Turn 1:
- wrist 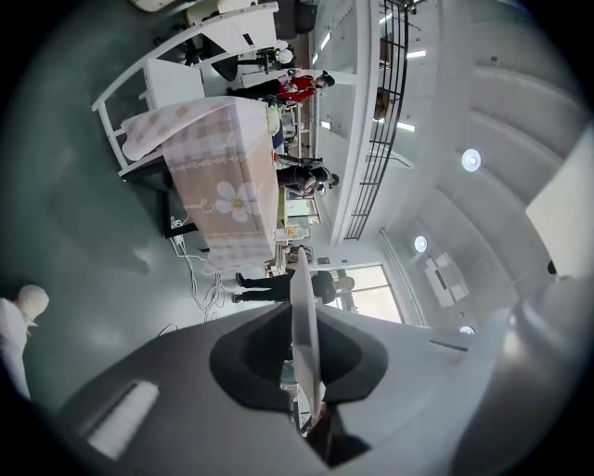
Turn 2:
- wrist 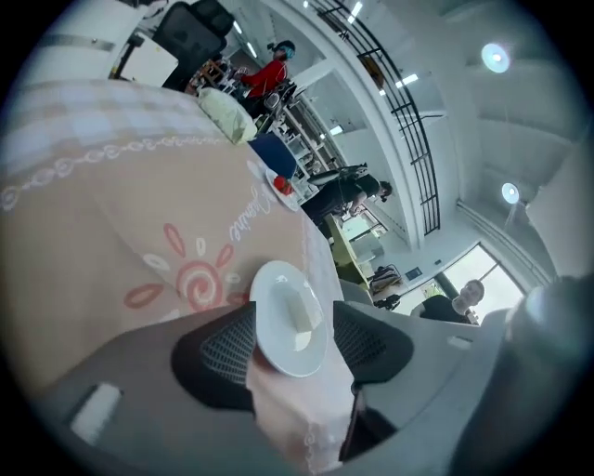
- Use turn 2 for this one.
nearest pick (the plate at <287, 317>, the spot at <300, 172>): The plate at <287, 317>.
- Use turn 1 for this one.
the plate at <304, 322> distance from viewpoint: 3.6 in.
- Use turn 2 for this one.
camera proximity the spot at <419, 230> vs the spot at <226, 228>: The spot at <226, 228>.
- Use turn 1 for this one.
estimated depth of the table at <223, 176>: 15.0 in.
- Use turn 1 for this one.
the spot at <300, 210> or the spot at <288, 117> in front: The spot at <288, 117>.
